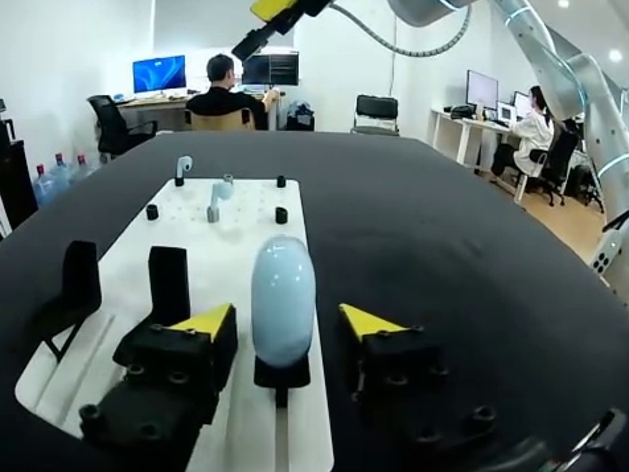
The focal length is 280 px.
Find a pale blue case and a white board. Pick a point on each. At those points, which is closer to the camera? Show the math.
Pale blue case: at (284, 291), depth ≈ 8.8 cm
White board: at (247, 226), depth ≈ 23.6 cm
Depths: 8.8 < 23.6
Closer to the camera: pale blue case
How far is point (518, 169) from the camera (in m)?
1.806
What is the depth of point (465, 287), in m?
0.171
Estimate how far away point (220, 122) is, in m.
1.583
